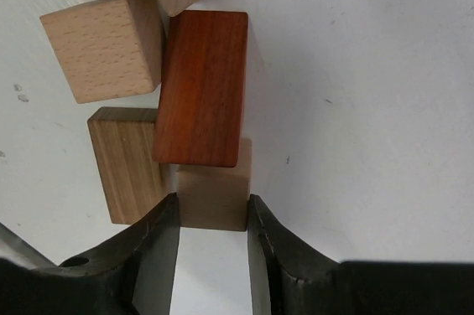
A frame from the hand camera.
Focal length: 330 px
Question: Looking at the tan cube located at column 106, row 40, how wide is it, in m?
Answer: Looks like 0.038 meters.

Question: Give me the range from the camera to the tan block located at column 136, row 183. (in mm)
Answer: Depth: 153 millimeters.

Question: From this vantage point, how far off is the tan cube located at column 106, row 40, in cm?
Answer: 10.4 centimeters.

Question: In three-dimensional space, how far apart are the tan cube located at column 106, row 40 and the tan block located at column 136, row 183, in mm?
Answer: Roughly 69 millimeters.

